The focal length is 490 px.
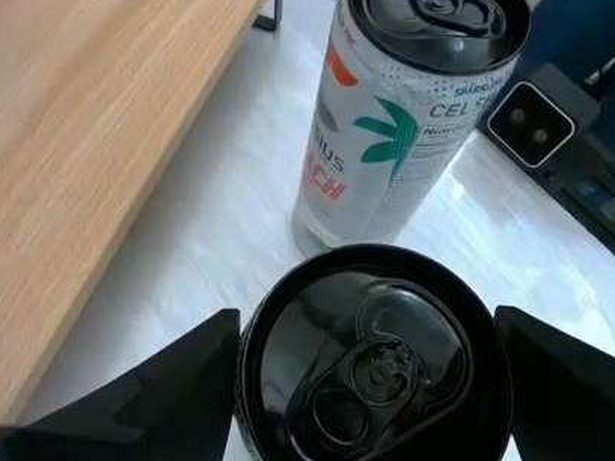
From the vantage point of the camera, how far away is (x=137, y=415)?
0.061 metres

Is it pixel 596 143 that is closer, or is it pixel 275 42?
pixel 596 143

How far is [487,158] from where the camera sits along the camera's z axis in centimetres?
31.4

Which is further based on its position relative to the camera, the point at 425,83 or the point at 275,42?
the point at 275,42

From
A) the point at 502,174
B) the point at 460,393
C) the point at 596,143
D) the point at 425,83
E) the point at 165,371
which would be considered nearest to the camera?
the point at 165,371

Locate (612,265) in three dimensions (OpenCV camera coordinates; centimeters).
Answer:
(18.5, 2.1, 29.1)

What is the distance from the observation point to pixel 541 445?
0.080 m

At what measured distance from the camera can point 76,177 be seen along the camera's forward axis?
0.225 metres

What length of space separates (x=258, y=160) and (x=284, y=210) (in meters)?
0.036

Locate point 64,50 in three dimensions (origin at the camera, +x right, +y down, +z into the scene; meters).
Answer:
(-0.126, -0.093, 0.253)

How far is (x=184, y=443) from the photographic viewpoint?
7.3cm

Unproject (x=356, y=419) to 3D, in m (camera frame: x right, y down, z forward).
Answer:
(0.009, 0.036, 0.092)

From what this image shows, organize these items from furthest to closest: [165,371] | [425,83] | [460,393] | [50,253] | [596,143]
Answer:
[596,143] → [50,253] → [425,83] → [460,393] → [165,371]

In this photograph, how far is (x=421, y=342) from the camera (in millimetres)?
98

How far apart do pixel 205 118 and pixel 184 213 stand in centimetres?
6.6

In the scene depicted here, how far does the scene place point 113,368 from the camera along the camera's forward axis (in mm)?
235

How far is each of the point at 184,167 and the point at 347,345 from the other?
8.37 inches

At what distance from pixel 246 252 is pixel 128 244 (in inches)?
2.47

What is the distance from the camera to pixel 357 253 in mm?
103

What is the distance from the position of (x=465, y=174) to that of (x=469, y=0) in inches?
6.87

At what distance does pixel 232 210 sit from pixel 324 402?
195 millimetres

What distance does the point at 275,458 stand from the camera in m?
0.089

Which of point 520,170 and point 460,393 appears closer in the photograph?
point 460,393
